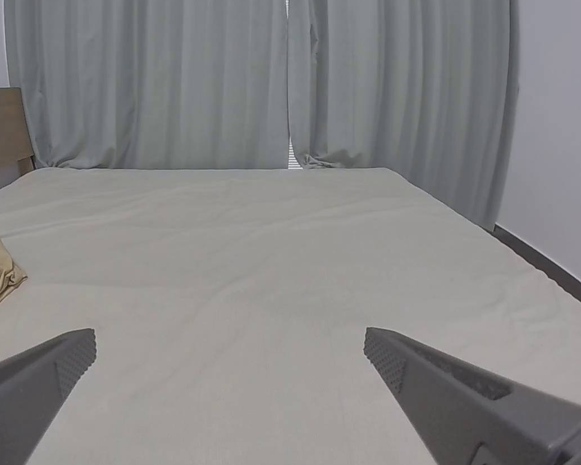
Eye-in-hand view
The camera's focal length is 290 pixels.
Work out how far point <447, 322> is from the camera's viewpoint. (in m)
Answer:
0.518 m
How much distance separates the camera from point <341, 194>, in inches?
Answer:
45.0 in
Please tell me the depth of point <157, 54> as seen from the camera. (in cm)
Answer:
110.7 cm
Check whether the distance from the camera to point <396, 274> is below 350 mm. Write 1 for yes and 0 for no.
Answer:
0
